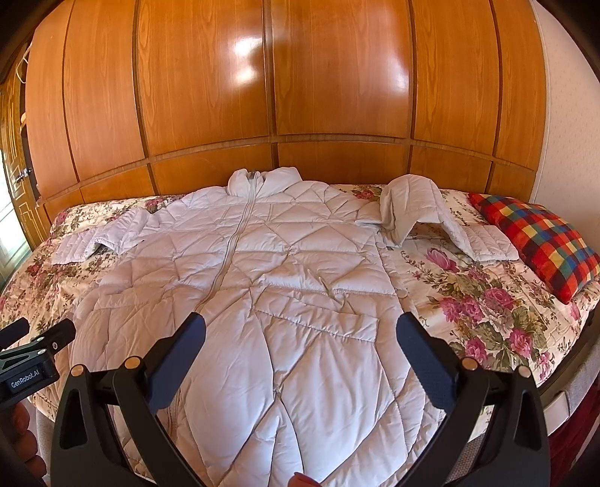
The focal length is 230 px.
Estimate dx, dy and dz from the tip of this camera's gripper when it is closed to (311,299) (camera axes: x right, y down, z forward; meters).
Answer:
(0.011, 0.017, 0.122)

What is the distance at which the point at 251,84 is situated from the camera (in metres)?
0.472

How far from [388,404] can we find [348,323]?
0.090 metres

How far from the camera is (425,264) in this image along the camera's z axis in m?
0.340

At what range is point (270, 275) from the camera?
28.9 centimetres

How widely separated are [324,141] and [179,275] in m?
0.491

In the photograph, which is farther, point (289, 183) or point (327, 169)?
point (327, 169)

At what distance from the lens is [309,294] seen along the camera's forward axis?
25.9cm

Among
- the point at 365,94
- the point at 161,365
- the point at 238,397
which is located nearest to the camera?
the point at 161,365

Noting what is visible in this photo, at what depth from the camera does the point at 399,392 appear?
158 millimetres

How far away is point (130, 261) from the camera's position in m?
0.341

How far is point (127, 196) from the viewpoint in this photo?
0.621 m

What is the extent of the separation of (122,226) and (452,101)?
960mm

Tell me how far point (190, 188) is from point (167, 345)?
2.183 feet

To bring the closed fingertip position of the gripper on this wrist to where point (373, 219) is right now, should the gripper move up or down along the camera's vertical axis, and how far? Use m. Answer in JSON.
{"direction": "up", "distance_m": 0.093}

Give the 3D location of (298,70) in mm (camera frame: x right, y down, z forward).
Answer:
(-4, -455, 453)

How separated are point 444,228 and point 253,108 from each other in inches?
20.73

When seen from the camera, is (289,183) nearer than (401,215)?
No

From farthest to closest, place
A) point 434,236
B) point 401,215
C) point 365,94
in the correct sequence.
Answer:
point 365,94 → point 434,236 → point 401,215

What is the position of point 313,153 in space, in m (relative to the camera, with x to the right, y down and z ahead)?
(0.035, -0.265, 0.592)

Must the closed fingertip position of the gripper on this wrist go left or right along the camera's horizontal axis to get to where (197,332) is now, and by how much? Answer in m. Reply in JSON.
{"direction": "left", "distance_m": 0.049}

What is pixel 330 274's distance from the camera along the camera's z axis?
0.943 feet

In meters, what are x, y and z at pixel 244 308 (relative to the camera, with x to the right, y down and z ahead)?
(-0.059, 0.060, 0.233)

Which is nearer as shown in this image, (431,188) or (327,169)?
(431,188)

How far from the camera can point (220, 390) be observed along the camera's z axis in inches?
6.39

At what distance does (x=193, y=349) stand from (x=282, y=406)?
0.111 m

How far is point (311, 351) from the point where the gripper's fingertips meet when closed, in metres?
0.083
